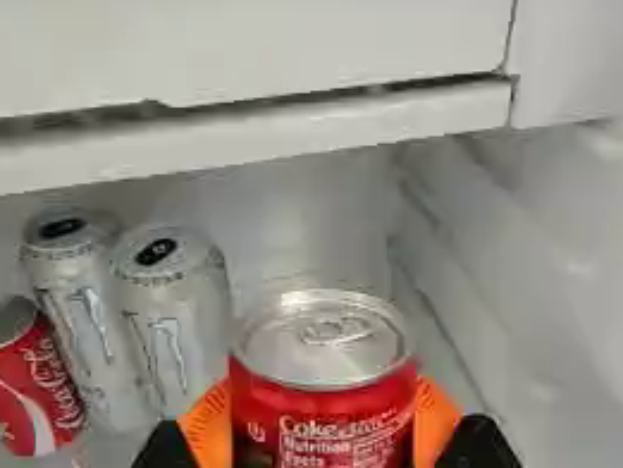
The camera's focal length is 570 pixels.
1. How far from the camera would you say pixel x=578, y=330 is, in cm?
Its depth is about 27.5 centimetres.
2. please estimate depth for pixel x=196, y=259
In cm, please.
It's about 31.9 centimetres away.
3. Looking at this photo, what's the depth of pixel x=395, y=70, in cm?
Roughly 21.3 centimetres.
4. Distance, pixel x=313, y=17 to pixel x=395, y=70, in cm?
I get 3.6 centimetres.
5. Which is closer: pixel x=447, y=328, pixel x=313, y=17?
Pixel x=313, y=17, it seems.
